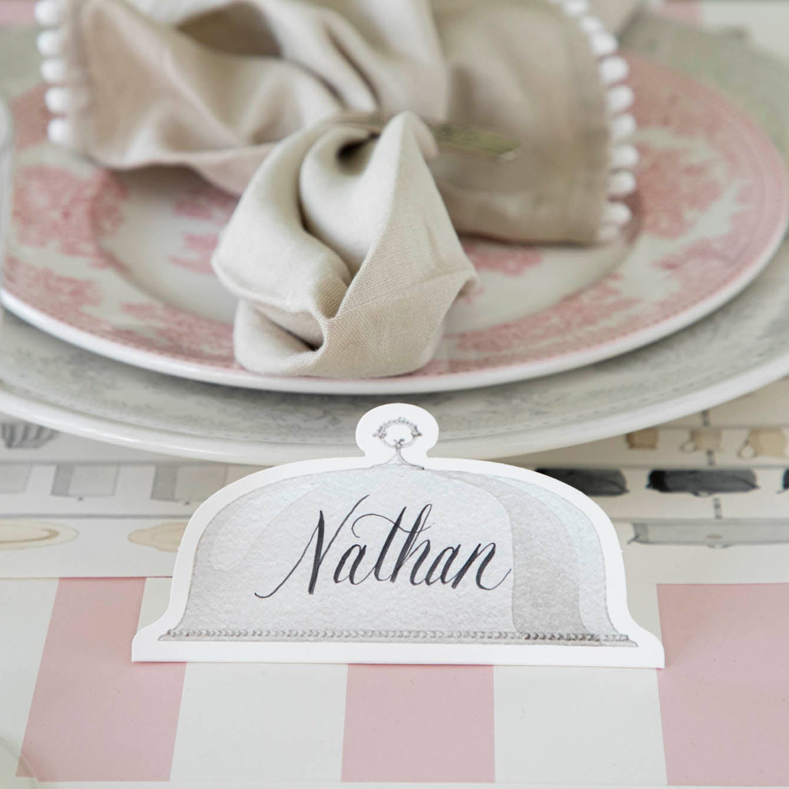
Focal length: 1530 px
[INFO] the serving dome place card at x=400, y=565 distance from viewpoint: 350 mm.
